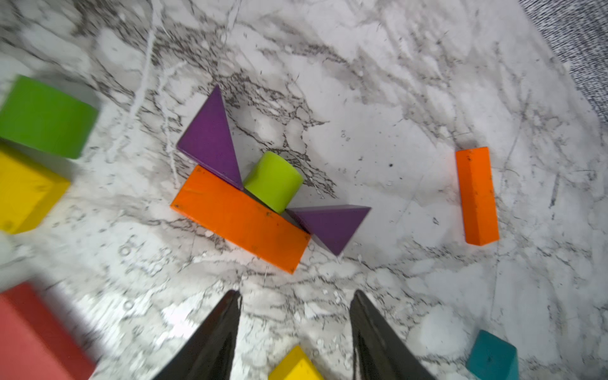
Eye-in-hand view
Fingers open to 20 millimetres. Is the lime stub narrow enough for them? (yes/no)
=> No.
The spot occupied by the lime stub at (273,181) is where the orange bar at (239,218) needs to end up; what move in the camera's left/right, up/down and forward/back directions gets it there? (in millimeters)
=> Right by 21 millimetres, up by 23 millimetres, forward by 5 millimetres.
